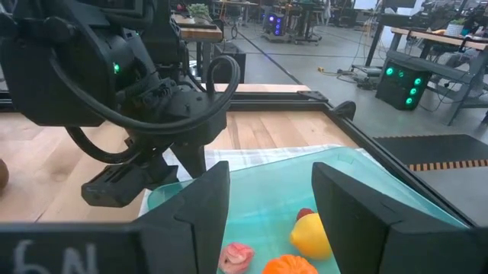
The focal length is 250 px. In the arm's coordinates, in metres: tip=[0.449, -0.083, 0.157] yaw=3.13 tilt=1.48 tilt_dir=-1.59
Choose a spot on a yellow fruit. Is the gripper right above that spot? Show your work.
Yellow fruit: pixel (309, 240)
Where the gripper would land: below the picture
Error right in the picture ~ 0.064 m
Error up in the picture ~ 0.080 m
Picture right, in the arm's axes = (cos(yaw), sin(yaw)) = (cos(3.13), sin(3.13)) = (-1.000, 0.012)
Picture up, in the arm's axes = (-sin(yaw), cos(yaw)) = (-0.012, -1.000)
Move = error right * picture right + error up * picture up = 0.064 * (-1.000, 0.012) + 0.080 * (-0.012, -1.000) = (-0.065, -0.079) m
Goal = tip + move = (0.449, -0.083) + (-0.065, -0.079) = (0.384, -0.162) m
Length of the move = sqrt((-0.065)**2 + (-0.079)**2) = 0.102 m
Lined up (within 0.02 m)? 0.102 >= 0.02, so no
